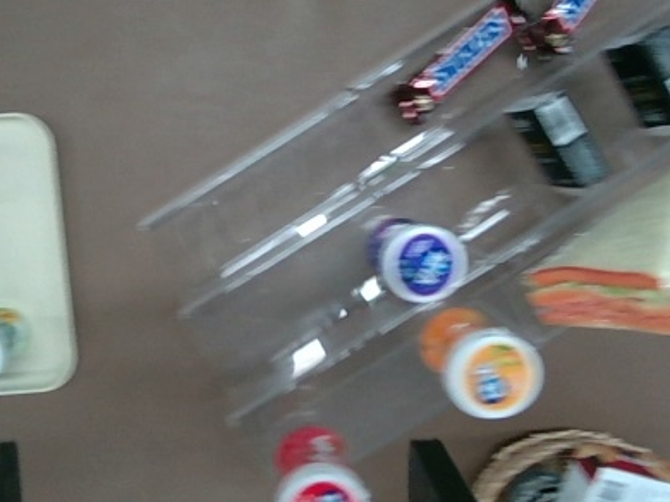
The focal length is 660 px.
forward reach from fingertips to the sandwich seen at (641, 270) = 24.7 cm
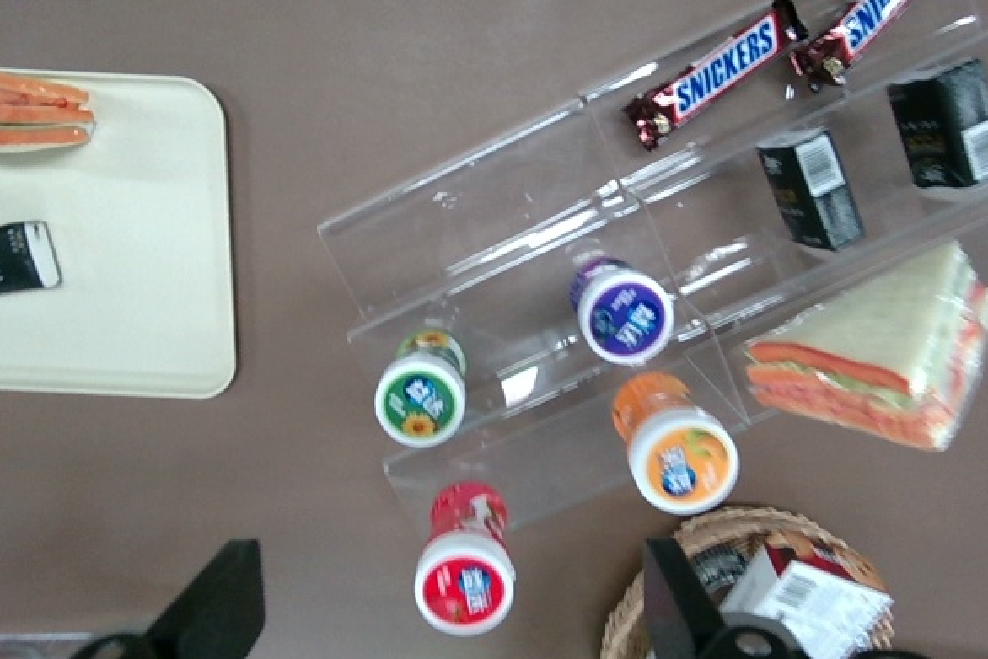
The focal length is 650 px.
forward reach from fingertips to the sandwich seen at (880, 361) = 17.0 cm
